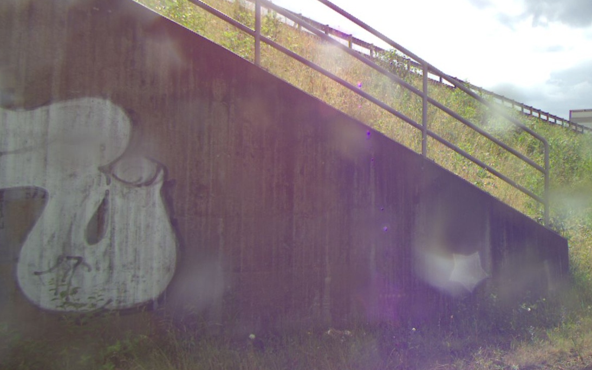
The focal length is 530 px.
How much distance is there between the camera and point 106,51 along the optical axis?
209 inches

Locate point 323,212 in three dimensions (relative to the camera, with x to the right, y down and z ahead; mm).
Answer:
(315, 297, 5935)

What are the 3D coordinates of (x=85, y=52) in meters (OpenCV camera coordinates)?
(-1.89, -1.17, 5.23)

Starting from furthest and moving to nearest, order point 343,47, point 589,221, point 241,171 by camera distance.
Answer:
point 589,221 → point 343,47 → point 241,171

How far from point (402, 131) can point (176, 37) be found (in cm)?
506

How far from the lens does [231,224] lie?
5.57 m

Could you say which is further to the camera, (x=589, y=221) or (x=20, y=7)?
(x=589, y=221)

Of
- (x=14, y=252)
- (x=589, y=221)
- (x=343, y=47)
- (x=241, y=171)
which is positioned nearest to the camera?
(x=14, y=252)

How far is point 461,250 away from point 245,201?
8.91ft

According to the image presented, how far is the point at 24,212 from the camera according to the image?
5013mm

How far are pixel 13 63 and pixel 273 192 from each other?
2.55 metres

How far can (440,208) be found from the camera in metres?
6.36

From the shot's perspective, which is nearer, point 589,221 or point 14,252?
point 14,252

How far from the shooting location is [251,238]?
18.7 ft

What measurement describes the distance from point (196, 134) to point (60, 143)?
1176 millimetres

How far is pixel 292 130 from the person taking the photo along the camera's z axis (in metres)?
5.84

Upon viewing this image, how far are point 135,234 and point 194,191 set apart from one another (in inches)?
26.6

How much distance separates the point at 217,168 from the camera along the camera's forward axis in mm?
5629

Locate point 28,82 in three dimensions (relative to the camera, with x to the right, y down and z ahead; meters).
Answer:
(-2.31, -0.87, 5.08)

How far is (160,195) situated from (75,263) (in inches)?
36.3

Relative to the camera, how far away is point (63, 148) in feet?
16.9

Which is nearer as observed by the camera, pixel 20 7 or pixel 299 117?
pixel 20 7

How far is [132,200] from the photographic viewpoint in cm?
531
